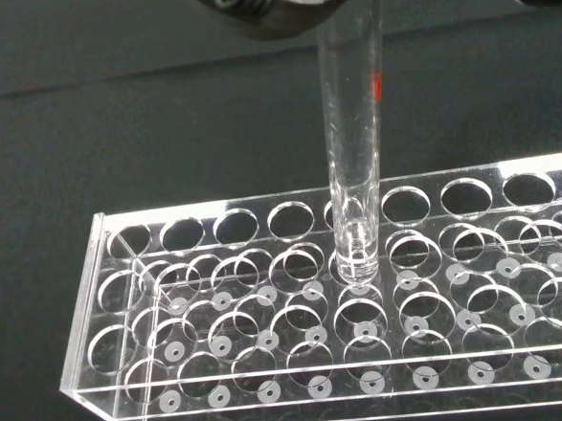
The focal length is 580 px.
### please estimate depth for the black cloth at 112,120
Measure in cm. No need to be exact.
I'd say 41 centimetres.

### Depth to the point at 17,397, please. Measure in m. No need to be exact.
About 0.30 metres from the camera.

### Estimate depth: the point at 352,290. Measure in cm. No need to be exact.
Roughly 25 centimetres from the viewpoint.

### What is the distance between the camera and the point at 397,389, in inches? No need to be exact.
Depth: 10 inches.

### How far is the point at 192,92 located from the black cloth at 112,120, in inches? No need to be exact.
~2 inches

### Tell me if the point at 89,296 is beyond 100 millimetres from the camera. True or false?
true

